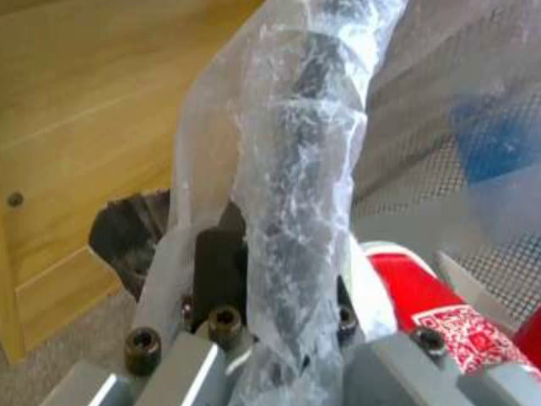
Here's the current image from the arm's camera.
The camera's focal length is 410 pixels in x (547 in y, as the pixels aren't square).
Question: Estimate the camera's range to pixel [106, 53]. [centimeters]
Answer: 51.9

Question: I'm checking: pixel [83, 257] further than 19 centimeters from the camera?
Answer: Yes.

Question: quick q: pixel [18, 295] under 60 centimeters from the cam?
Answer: Yes.

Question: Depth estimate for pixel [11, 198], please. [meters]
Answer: 0.360

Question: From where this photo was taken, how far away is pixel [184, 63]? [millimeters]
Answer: 561

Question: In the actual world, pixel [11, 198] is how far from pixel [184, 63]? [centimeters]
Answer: 27.5

